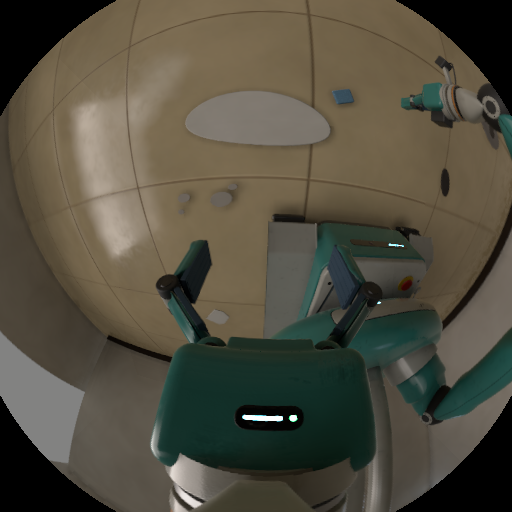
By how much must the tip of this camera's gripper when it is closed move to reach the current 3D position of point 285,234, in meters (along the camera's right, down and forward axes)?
(0.050, -0.043, 0.223)

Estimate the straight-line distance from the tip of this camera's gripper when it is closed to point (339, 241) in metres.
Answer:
0.239

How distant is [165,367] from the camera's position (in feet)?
4.192

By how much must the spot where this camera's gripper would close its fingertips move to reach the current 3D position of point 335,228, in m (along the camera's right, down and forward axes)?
(0.166, -0.060, 0.226)

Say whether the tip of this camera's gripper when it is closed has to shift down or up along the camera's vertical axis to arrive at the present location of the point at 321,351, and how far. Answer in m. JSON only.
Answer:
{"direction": "down", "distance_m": 0.035}

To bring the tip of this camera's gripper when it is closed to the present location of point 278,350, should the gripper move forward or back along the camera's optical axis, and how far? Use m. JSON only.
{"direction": "back", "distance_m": 0.081}

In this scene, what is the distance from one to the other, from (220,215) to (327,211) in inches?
11.81

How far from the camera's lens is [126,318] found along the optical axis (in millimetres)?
988

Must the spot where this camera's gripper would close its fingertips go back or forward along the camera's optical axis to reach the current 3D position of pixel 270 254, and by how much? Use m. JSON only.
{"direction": "forward", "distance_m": 0.223}

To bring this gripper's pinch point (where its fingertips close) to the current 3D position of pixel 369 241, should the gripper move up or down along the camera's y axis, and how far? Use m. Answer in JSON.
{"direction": "up", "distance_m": 0.029}

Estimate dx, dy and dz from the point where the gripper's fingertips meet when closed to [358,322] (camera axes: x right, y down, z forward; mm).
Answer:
(43, 37, -58)

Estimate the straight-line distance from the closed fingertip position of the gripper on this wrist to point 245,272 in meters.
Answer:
0.475

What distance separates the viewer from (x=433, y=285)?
1.955ft

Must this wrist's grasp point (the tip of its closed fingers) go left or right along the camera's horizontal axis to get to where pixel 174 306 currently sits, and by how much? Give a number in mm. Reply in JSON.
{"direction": "left", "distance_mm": 57}

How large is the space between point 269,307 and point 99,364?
2147mm

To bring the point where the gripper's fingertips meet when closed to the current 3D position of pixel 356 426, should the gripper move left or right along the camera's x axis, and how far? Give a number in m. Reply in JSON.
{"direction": "right", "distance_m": 0.017}

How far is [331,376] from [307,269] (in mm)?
347

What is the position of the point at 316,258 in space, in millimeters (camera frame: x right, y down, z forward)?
(122, 5, 340)

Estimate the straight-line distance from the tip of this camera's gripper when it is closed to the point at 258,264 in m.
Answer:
0.444

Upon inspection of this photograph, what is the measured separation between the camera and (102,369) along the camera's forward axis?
107.6cm
